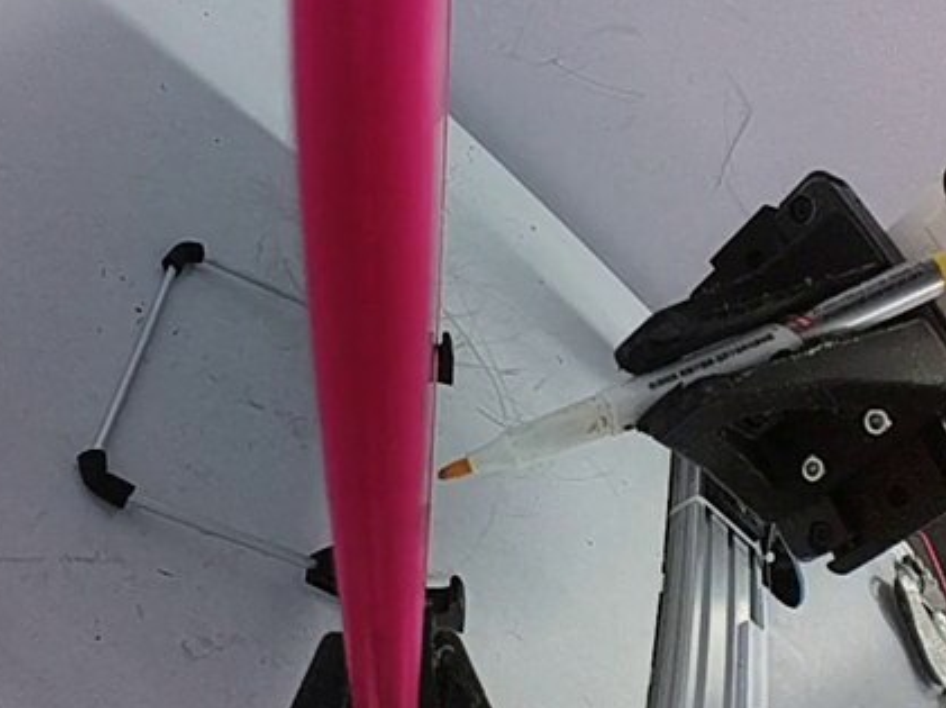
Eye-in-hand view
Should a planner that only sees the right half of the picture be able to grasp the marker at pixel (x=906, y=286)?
yes
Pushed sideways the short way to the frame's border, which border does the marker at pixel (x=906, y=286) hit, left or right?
right
